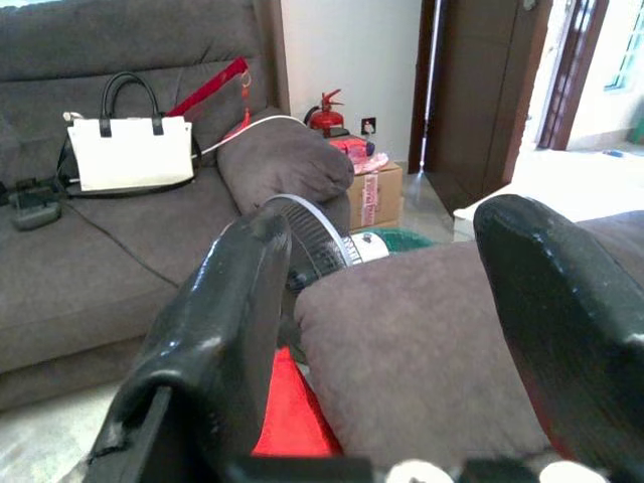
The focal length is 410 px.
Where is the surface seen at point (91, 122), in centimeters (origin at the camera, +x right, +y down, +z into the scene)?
(-57.5, -28.5, 101.2)

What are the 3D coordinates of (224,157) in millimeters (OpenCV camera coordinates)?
(-263, -216, 1115)

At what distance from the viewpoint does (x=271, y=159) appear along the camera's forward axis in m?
0.920

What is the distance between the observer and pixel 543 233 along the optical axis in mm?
73

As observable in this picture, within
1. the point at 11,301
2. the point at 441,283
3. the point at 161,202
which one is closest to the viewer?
the point at 441,283

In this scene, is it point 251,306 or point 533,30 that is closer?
point 251,306

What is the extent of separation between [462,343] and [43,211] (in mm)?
895

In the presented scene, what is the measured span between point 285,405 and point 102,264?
57.0cm

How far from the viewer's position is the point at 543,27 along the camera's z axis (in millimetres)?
1039

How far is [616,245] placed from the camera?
0.570 metres

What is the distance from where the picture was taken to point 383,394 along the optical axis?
39.5cm

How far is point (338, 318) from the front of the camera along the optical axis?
45.4 cm

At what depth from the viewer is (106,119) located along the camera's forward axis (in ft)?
3.363

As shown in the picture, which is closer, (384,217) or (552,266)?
(552,266)

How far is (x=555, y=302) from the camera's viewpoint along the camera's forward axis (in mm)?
68

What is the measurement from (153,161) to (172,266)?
1.133 feet

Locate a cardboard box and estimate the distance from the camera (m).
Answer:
(375, 191), 1.191 m

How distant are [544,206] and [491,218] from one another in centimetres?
1.2

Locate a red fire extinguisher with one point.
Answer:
(328,113)
